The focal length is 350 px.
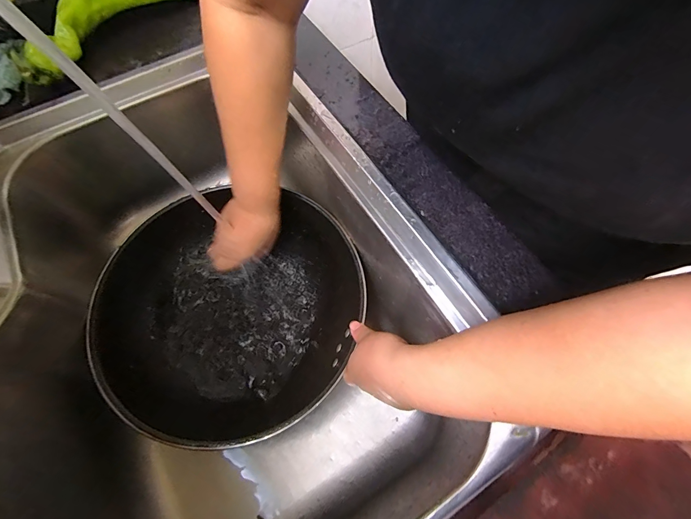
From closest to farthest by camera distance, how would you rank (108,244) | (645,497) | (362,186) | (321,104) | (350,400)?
(645,497), (362,186), (321,104), (350,400), (108,244)

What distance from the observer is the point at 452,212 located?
1.081ft

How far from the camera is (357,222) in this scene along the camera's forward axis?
1.238 ft

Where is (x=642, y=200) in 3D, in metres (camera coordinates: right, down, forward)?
(0.150, -0.030, 0.174)

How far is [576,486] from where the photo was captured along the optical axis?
0.677 feet

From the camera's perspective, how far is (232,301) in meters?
0.487

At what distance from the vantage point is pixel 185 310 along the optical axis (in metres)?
0.479

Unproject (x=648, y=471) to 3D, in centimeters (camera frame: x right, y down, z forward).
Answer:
(18.3, 12.8, 20.9)

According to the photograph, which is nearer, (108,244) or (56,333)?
(56,333)

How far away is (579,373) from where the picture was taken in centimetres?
19.0

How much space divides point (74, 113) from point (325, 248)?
33.8 centimetres

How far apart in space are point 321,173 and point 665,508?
0.389 meters

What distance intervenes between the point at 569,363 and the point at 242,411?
0.350 metres

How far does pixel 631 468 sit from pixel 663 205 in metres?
0.160

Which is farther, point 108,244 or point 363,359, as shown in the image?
point 108,244

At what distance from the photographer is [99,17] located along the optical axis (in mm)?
439

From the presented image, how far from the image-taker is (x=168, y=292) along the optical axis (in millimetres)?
477

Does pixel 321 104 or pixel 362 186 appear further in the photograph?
pixel 321 104

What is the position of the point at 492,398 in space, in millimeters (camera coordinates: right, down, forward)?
(95, 90, 224)

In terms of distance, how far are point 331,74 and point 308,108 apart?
0.215 ft

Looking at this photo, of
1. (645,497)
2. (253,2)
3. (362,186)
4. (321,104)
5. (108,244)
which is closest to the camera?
(645,497)

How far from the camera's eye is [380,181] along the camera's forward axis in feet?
1.122

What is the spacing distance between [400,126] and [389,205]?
4.21 inches
